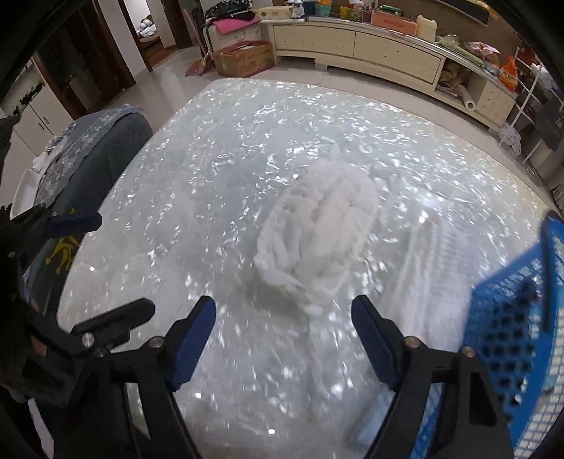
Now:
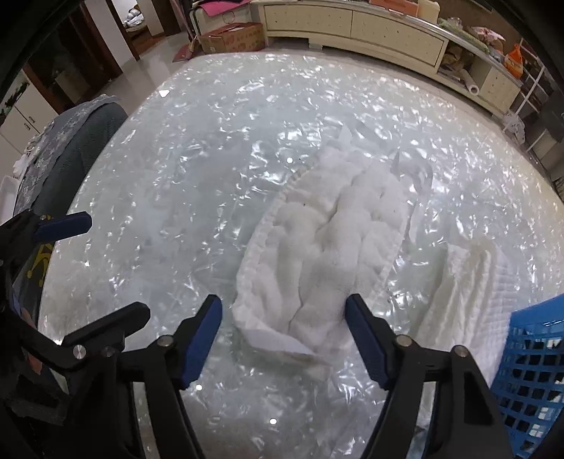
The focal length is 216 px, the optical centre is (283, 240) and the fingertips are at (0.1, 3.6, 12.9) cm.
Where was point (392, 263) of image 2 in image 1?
[367, 238]
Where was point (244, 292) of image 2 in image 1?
[261, 249]
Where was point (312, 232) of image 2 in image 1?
[308, 213]
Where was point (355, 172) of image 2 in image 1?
[340, 175]
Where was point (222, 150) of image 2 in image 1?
[245, 160]
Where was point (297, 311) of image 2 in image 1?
[298, 262]
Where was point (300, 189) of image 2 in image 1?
[301, 186]
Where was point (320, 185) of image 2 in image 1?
[314, 183]
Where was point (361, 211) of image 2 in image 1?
[342, 200]
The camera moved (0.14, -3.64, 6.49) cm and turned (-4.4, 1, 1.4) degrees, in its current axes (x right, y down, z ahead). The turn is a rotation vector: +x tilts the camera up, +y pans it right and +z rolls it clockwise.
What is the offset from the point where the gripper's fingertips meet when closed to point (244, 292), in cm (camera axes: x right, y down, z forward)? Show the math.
Same point in image 1: (261, 249)
Lens distortion: small
With the camera's turn undone = (261, 249) rotated by (4.4, -1, -1.4) degrees = (257, 233)
Shift in y = 233 - 292 = -59 px
Pixels from centre = 233 - 240 = -7 px
Depth = (focal length * move down - pixels from centre * move ahead) / shift = (216 * (-3.64) - (-7) * 6.49) / (-59) = (-786.24 - (-45.43)) / (-59) = -740.81 / (-59) = 12.6 cm
Right of the camera = (x - centre x) * depth / focal length = (244 - 283) * 12.6 / 216 = -2.3 cm
Down from the camera = (y - centre y) * depth / focal length = (292 - 240) * 12.6 / 216 = 3.0 cm
Offset = (right, down, depth) - fingertips = (-2.3, 3.0, 12.6) - (0.1, 3.6, 12.9) = (-2.4, -0.6, -0.3) cm
If I closed now, would that point be between the fingertips? maybe
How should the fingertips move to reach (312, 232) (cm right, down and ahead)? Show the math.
Same point in image 1: (308, 213)
Lens distortion: small
With the camera's turn undone = (308, 213) rotated by (4.4, -1, -1.4) degrees = (304, 195)
Shift in y = 195 - 232 = -37 px
Pixels from centre = 195 - 240 = -45 px
Depth = (focal length * move down - pixels from centre * move ahead) / shift = (216 * (-3.64) - (-45) * 6.49) / (-37) = (-786.24 - (-292.05)) / (-37) = -494.19 / (-37) = 13.4 cm
Right of the camera = (x - centre x) * depth / focal length = (312 - 283) * 13.4 / 216 = 1.8 cm
Down from the camera = (y - centre y) * depth / focal length = (232 - 240) * 13.4 / 216 = -0.5 cm
Offset = (right, down, depth) - fingertips = (1.8, -0.5, 13.4) - (0.1, 3.6, 12.9) = (1.7, -4.1, 0.5) cm
If I closed now, would that point be between the fingertips? no
